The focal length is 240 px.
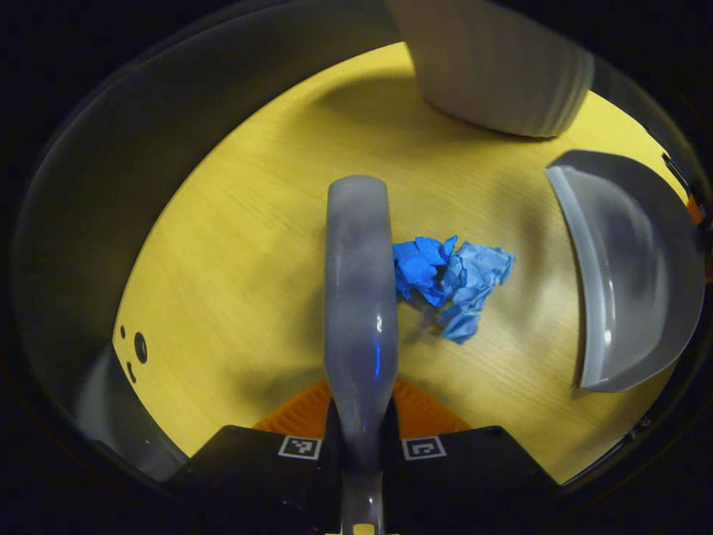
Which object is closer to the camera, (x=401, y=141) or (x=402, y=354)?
(x=402, y=354)

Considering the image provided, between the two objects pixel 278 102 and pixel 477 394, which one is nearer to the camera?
pixel 477 394

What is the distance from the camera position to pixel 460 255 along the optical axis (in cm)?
13.0

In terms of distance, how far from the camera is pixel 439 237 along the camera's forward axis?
0.156 meters

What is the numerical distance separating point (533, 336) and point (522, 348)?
0.040 feet

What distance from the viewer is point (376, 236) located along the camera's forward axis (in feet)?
0.401

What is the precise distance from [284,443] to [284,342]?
110 millimetres

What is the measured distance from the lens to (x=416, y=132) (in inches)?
7.16

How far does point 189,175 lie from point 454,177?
355mm

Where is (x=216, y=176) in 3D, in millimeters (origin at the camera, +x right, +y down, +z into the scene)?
(-178, -131, 243)

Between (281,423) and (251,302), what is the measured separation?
0.407ft

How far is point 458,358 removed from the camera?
0.133m

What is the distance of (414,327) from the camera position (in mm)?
146

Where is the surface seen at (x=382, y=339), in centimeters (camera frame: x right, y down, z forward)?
(1.1, 3.6, 10.1)

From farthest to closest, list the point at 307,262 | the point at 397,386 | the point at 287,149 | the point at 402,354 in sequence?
the point at 287,149, the point at 307,262, the point at 402,354, the point at 397,386

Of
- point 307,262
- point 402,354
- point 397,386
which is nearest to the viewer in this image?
point 397,386

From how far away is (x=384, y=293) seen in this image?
111 mm

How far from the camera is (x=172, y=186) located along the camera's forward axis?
262 mm

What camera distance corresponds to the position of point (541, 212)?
138 mm

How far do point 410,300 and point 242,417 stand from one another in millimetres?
196

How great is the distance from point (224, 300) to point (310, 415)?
0.148 metres

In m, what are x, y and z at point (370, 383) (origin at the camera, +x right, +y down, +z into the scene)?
(0.006, 0.058, 0.093)
